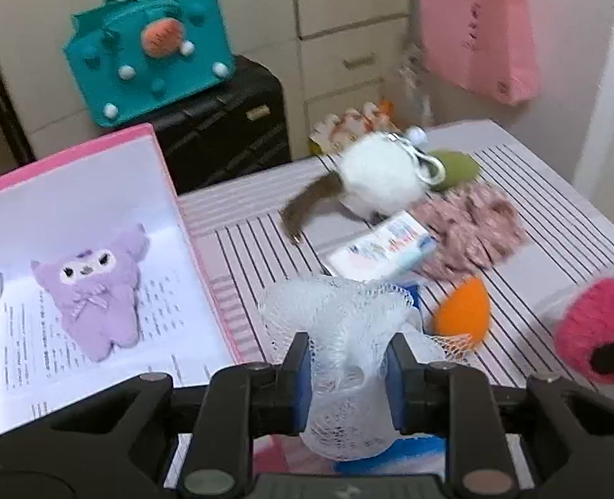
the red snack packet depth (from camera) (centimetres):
not in this picture
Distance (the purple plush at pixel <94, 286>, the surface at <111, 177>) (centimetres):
9.3
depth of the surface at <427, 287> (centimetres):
36.5
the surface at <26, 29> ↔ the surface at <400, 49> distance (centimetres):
98.9
